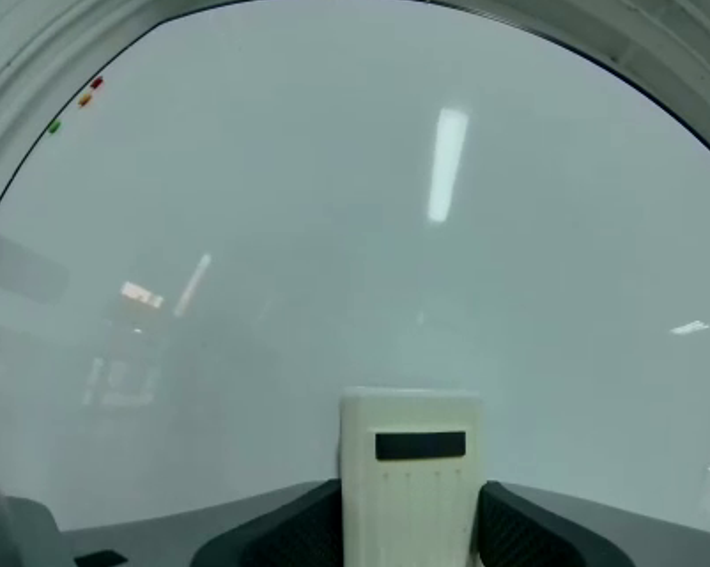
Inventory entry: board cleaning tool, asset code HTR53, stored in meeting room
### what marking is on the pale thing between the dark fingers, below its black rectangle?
faint vertical grooves

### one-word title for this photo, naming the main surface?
Whiteboard

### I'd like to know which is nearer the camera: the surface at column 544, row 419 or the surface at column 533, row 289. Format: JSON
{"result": "surface at column 544, row 419"}

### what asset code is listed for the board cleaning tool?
The listed asset code is HTR53.

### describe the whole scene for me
A glossy whiteboard fills most of the view, with bright light reflections on it. A cream-colored block with a black rectangle sits between two dark gripper fingers at the bottom. Small red, orange and green pieces are near the board's upper left edge.

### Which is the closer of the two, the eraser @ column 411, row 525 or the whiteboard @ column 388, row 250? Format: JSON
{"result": "eraser"}

